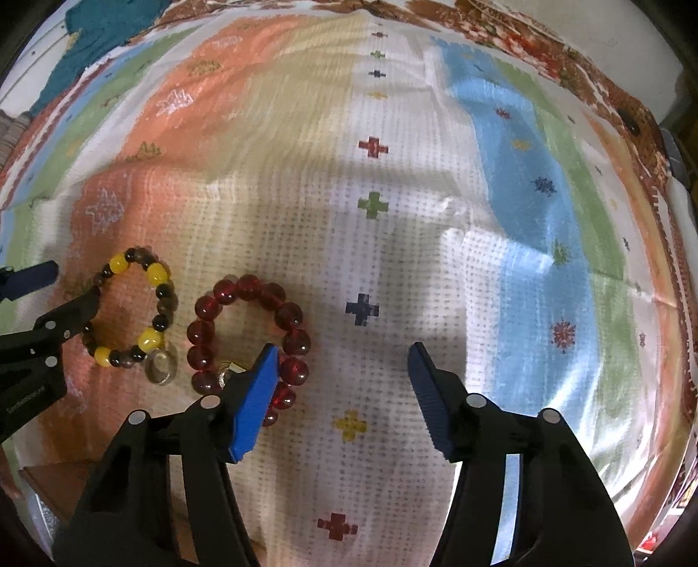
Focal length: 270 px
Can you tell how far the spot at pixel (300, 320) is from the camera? The distance from the camera to the spot at pixel (300, 320) is 12.5 centimeters.
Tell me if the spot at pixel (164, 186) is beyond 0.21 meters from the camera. No.
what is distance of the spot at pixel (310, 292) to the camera In camera coordinates, the spot at pixel (310, 292) has a depth of 13.4 centimeters.
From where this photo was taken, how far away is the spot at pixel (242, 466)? Relative to the camera, the spot at pixel (242, 466) sits at a depth of 10.6 centimeters.
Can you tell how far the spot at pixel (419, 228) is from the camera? Relative to the camera, the spot at pixel (419, 228) sits at a depth of 14.3 centimeters.
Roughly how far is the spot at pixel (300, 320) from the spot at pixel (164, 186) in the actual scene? The vector from the spot at pixel (300, 320) to the spot at pixel (164, 186) has a length of 13.0 centimeters.
